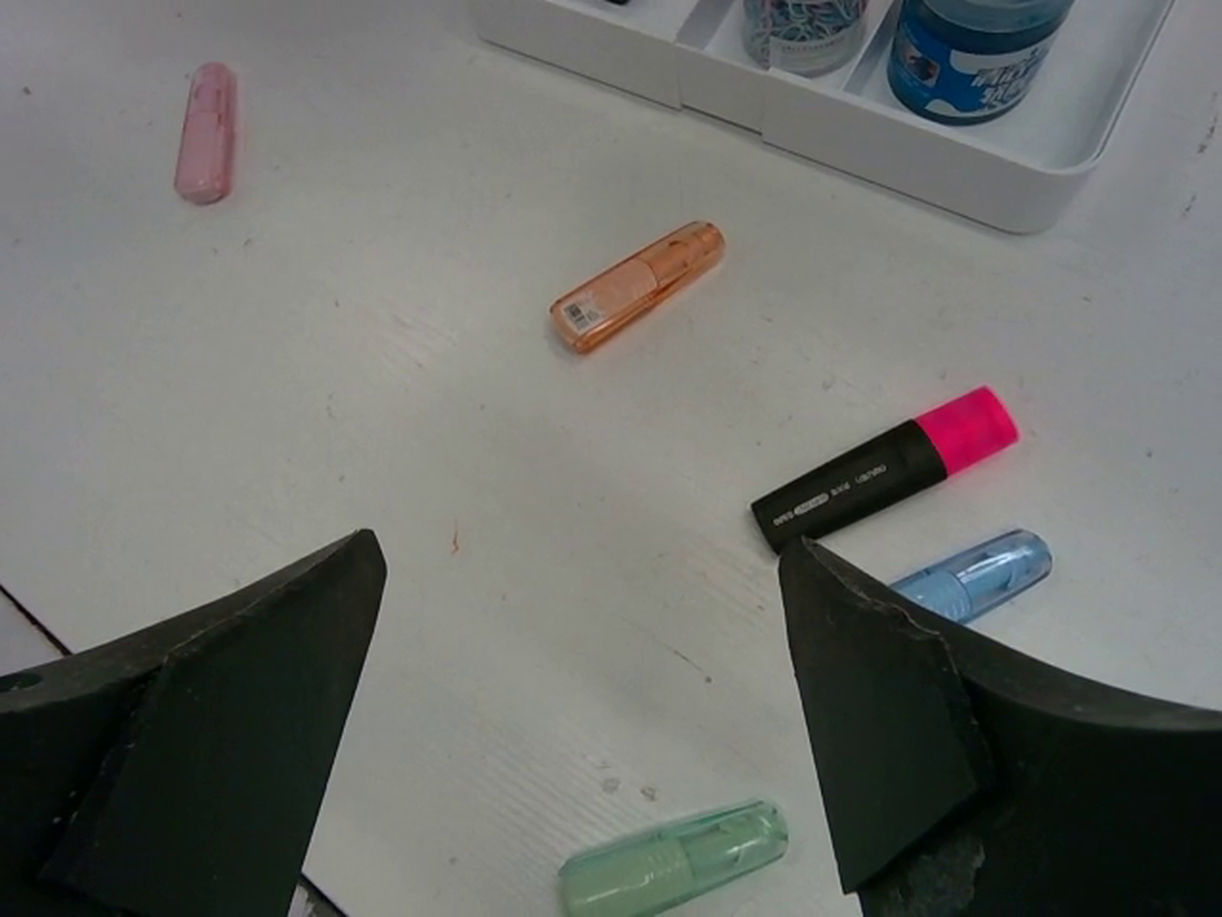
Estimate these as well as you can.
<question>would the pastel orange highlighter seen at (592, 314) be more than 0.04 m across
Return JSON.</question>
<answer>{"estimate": false}</answer>
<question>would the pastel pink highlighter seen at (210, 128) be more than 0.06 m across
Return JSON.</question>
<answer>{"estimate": false}</answer>
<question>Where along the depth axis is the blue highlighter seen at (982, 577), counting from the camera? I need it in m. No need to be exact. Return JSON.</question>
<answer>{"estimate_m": 0.27}</answer>
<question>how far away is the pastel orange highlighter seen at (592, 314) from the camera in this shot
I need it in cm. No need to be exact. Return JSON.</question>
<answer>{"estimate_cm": 33}</answer>
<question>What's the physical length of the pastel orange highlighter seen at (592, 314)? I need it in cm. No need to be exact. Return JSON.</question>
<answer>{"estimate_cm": 8}</answer>
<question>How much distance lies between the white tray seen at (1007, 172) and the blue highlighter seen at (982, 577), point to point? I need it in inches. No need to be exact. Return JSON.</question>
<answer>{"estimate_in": 6}</answer>
